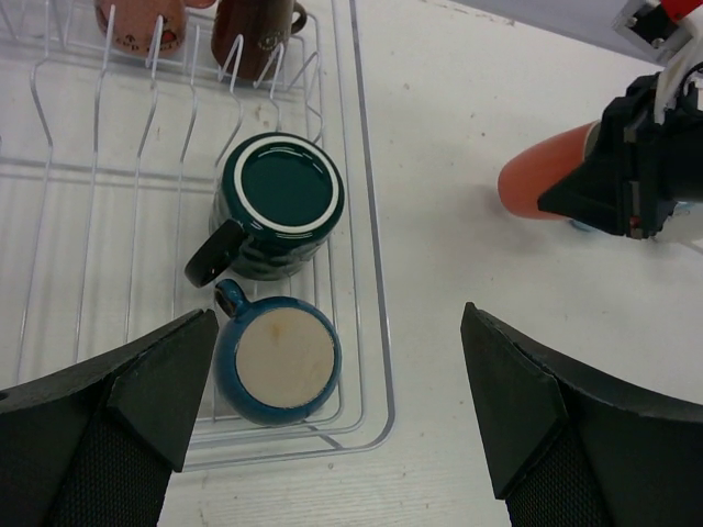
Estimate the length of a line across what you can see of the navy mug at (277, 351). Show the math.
Actual span ≈ 7.9 cm
Edges: (275, 425), (279, 297)
Span in pixels = √((279 - 275)² + (425 - 297)²) = 128 px
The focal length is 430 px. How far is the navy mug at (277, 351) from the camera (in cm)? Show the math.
Distance = focal length · actual span / span in pixels = 430 · 7.9 / 128 = 26.5 cm
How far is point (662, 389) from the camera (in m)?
0.486
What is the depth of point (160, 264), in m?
0.335
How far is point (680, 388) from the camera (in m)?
0.497
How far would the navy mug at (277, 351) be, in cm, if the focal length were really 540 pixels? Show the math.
Distance = focal length · actual span / span in pixels = 540 · 7.9 / 128 = 33.3 cm
